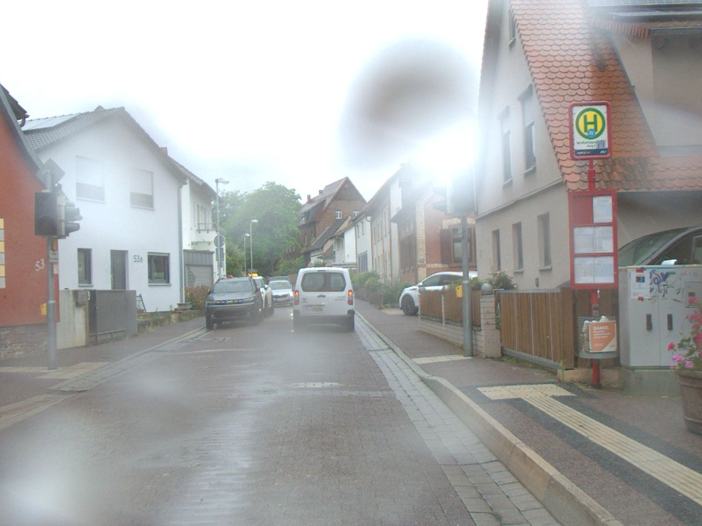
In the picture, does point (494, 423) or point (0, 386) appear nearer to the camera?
point (494, 423)

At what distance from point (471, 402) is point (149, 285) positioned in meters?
24.6

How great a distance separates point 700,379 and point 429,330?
44.5 ft

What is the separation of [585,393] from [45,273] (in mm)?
13038

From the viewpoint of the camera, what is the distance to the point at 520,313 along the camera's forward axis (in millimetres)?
12317

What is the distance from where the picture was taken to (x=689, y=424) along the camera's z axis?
21.3 feet

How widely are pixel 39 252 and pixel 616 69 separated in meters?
12.5

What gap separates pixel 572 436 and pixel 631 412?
3.91ft

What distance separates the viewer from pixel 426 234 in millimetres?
37366

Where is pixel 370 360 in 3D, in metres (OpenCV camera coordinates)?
(0.35, 1.71, 14.58)

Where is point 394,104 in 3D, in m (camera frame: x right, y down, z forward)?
(0.77, -2.68, 14.18)

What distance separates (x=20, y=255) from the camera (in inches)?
664

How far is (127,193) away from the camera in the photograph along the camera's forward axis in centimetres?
3014

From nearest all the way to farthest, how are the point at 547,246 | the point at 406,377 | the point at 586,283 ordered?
the point at 586,283
the point at 406,377
the point at 547,246

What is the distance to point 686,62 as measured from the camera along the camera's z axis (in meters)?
13.9

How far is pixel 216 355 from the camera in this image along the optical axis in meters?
16.4

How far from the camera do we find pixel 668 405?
776 cm

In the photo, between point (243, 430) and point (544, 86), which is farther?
point (544, 86)

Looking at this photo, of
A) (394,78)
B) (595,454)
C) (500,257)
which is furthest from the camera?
(500,257)

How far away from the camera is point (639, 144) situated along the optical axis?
45.5 feet

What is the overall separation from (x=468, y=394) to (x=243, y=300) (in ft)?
61.1

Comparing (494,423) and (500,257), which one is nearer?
(494,423)

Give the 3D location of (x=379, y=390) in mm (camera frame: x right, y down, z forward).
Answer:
(379, 1633, 10696)
